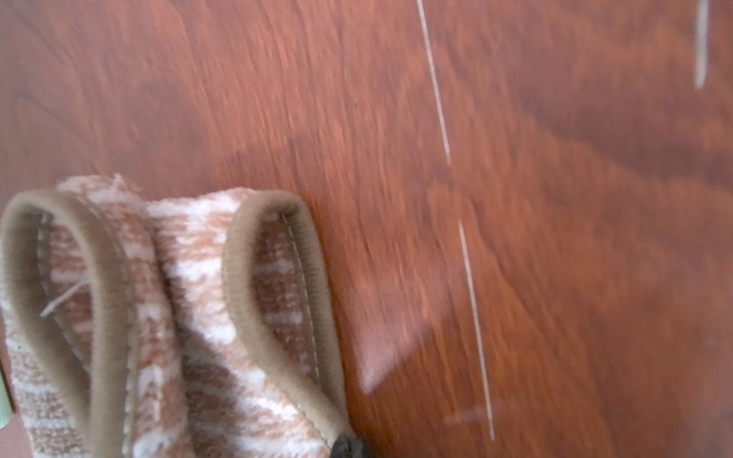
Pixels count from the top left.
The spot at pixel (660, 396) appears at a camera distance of 2.6 inches.
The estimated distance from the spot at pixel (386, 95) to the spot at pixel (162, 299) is 2.7 inches.
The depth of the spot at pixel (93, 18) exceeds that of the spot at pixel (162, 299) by 1.8 inches.
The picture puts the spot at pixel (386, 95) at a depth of 3.2 inches.
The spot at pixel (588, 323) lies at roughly 2.7 inches from the camera.
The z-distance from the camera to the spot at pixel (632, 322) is 2.6 inches.
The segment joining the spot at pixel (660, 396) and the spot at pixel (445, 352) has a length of 1.6 inches.
